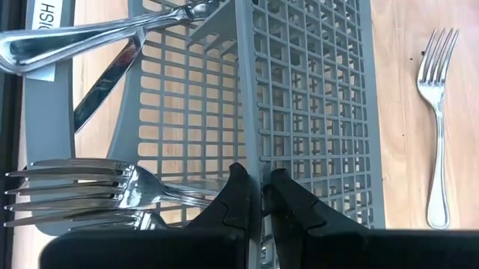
> lateral delta fingertips to the shiny utensil handle located at (x=438, y=210)
0.179 metres right
> How far must the end effector move forward until its tips are level with the shiny utensil handle located at (x=438, y=210)?
approx. 0.097 metres
